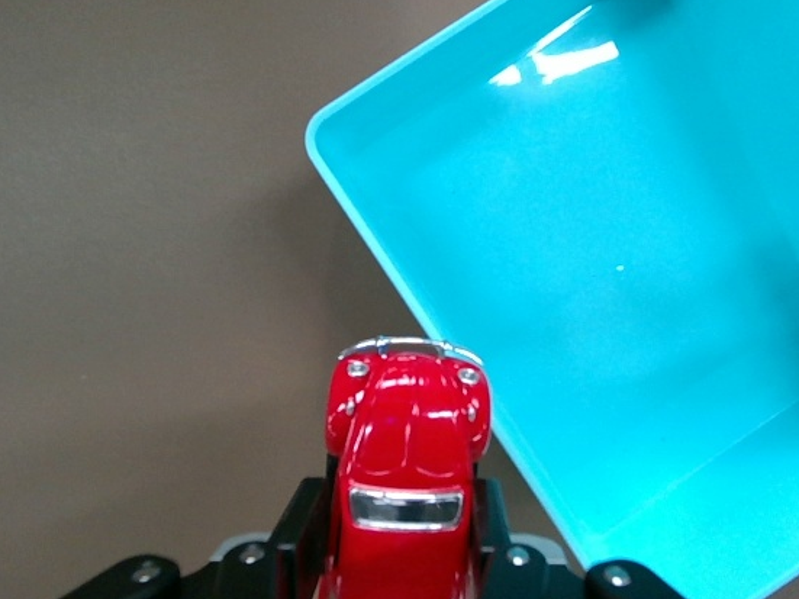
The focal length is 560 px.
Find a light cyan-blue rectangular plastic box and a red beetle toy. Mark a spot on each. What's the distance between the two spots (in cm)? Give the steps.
Light cyan-blue rectangular plastic box: pixel (619, 187), depth ≈ 34.9 cm
Red beetle toy: pixel (408, 421), depth ≈ 14.0 cm
Offset across the image ≈ 15.8 cm
Depth offset = 34.9 - 14.0 = 20.9 cm
Distance = sqrt(offset across the image^2 + depth offset^2) = sqrt(15.8^2 + 20.9^2) = 26.2 cm
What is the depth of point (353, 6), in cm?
31.5
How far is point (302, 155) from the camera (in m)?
0.324
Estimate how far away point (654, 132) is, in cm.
34.6
